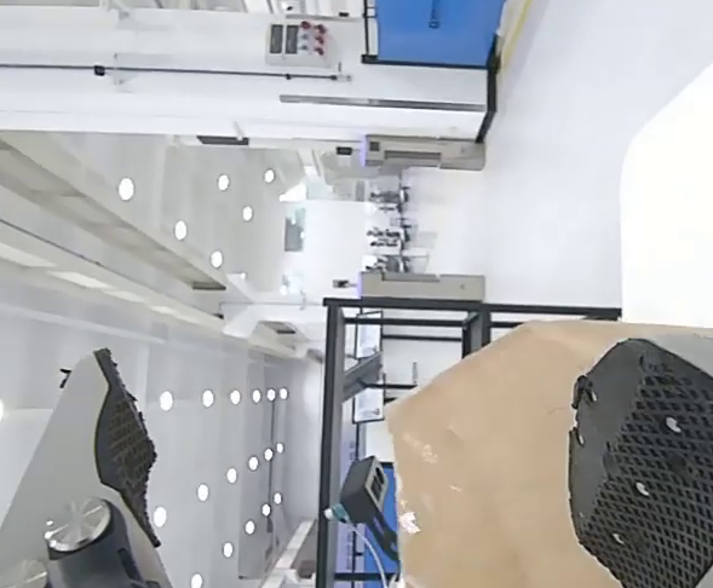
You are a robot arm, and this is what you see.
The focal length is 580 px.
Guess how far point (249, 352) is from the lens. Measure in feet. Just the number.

22.1

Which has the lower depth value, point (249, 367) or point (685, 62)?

point (685, 62)

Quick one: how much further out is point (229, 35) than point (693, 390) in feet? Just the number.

13.0

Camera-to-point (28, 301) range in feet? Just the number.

16.7

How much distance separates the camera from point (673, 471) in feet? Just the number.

0.3

